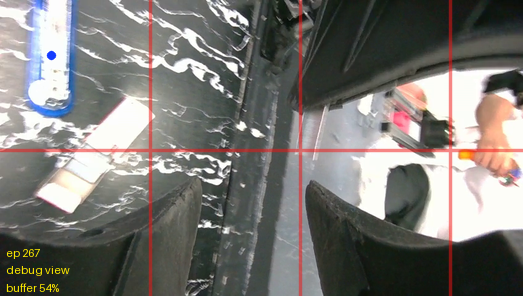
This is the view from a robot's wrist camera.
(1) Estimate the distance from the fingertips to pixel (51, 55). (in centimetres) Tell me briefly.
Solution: 23.3 centimeters away.
